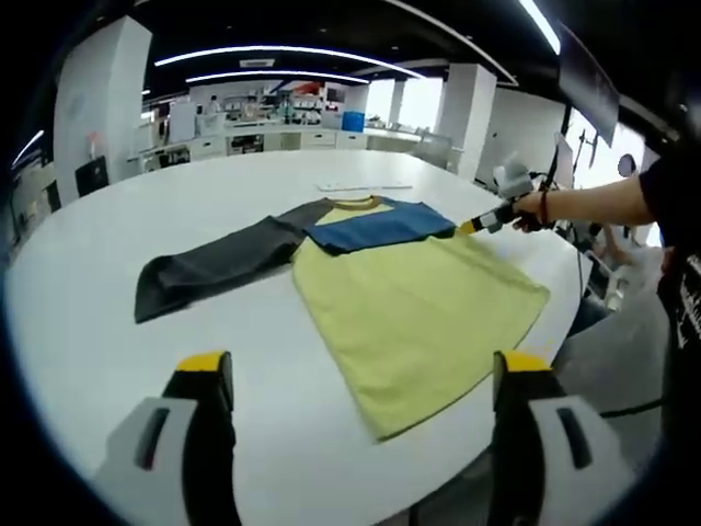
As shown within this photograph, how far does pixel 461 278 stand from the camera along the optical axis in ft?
1.078

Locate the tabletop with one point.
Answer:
(88,297)

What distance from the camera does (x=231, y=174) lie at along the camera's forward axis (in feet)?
2.067

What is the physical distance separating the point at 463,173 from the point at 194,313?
5.068m

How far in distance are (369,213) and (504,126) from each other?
558.9 centimetres

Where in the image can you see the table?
(98, 274)

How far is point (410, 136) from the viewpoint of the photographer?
339.9 cm

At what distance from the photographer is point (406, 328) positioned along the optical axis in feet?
0.791

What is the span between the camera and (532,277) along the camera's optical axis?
36.0 centimetres

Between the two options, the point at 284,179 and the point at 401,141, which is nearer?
the point at 284,179

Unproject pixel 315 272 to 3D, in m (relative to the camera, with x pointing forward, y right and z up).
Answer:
(0.297, -0.058, -0.019)

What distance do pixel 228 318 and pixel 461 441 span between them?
0.853 feet

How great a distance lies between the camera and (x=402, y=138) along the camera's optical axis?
9.513 feet

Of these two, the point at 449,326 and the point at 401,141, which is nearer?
the point at 449,326

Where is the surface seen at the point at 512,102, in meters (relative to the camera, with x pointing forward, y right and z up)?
(3.519, 3.466, 3.562)

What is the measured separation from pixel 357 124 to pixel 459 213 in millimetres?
2493

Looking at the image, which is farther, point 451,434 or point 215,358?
point 451,434

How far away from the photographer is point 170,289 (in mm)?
210

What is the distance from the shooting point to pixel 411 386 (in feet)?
0.602
